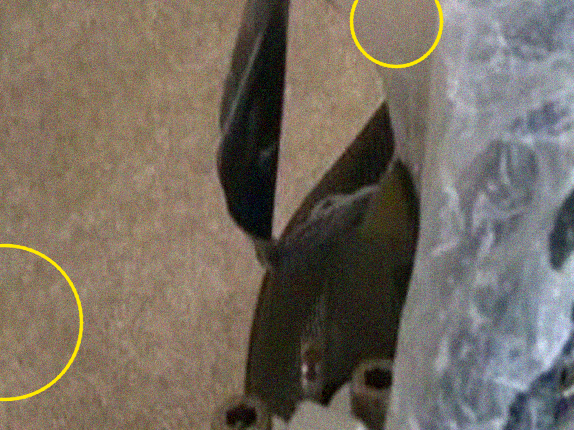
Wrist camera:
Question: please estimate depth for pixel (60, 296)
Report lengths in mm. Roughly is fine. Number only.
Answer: 429

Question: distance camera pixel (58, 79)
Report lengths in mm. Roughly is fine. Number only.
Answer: 486

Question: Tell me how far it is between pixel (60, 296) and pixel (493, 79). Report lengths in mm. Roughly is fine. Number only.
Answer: 380

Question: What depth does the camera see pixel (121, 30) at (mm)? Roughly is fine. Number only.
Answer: 511

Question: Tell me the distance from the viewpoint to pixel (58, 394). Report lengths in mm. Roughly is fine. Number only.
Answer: 407

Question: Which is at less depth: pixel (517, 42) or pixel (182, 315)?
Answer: pixel (517, 42)

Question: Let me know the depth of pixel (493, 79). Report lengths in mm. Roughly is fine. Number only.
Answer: 89

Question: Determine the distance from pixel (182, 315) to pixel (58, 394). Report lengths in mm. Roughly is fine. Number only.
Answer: 79

